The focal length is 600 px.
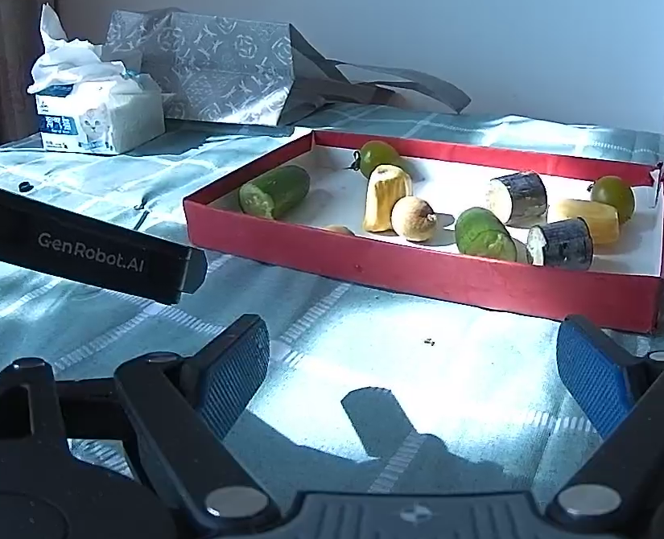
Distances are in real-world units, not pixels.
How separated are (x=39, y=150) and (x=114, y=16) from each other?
0.21 m

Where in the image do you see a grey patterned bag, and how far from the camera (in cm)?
[211,64], 67.1 cm

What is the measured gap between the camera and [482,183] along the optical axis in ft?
1.52

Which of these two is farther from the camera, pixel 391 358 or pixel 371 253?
pixel 371 253

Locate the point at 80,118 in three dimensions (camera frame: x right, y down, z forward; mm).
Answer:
(-284, -157, 614)

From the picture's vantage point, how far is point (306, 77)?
2.189 ft

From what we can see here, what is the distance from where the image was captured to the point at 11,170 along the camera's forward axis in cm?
59.5

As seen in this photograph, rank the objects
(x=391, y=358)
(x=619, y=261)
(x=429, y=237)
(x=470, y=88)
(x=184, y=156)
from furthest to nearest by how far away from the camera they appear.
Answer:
(x=470, y=88)
(x=184, y=156)
(x=429, y=237)
(x=619, y=261)
(x=391, y=358)

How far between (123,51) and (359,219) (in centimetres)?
40.8

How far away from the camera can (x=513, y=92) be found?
807mm

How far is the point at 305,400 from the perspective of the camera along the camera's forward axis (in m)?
0.28

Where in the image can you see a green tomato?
(380, 157)

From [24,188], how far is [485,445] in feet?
1.65

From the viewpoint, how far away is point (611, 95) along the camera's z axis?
0.74 m

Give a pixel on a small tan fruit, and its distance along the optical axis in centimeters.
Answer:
(414, 219), 39.6 centimeters

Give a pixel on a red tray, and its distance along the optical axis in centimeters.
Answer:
(420, 277), 34.0 centimeters

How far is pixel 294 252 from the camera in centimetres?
37.8

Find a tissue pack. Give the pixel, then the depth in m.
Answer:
(98, 113), 0.602 m

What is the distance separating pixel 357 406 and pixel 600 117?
0.66 meters

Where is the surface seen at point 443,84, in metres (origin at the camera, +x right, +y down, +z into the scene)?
(0.129, -0.217, 0.676)

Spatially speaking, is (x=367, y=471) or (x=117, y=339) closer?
(x=367, y=471)

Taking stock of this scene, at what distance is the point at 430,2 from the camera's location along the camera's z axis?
808mm
